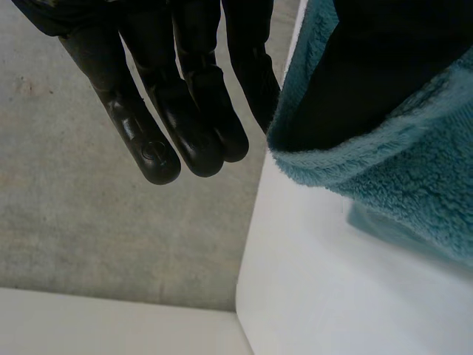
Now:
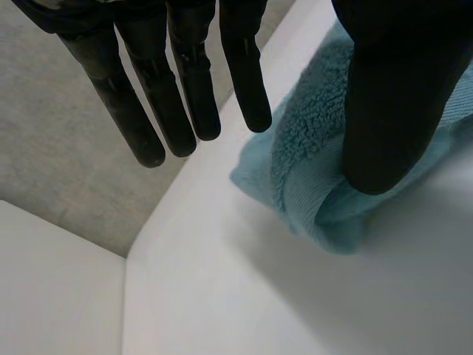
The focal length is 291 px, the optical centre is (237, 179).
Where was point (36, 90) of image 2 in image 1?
[96, 185]
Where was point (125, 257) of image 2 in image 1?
[234, 311]
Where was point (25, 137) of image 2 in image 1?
[103, 233]
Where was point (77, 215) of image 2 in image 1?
[175, 286]
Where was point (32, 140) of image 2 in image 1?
[109, 232]
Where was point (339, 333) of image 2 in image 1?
out of view
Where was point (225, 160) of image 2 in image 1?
[316, 192]
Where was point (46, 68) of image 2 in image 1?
[97, 160]
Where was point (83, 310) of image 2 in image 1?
out of view
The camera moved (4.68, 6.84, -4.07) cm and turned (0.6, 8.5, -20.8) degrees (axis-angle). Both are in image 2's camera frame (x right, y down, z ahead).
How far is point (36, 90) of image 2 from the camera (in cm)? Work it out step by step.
Match in image 1: (96, 185)
Lens distortion: small
Corrected for the turn = (96, 185) rotated by (-0.6, -8.5, 20.8) degrees = (47, 126)
Parallax in y = 126 - 90 = 36 px
Pixels from centre = 126 - 179 = -53 px
Depth = (focal length * move down - pixels from centre * move ahead) / parallax = (291 * 6.84 - (-53) * (-4.07)) / 36 = (1990.44 - 215.71) / 36 = 1774.73 / 36 = 49.3 cm
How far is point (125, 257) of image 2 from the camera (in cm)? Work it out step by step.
Match in image 1: (234, 311)
Lens distortion: small
Corrected for the turn = (234, 311) rotated by (-0.6, -8.5, 20.8) degrees = (142, 300)
Parallax in y = 300 - 257 = 43 px
Pixels from centre = 300 - 179 = 121 px
Depth = (focal length * move down - pixels from centre * move ahead) / parallax = (291 * 6.84 - 121 * (-4.07)) / 43 = (1990.44 - (-492.47)) / 43 = 2482.91 / 43 = 57.7 cm
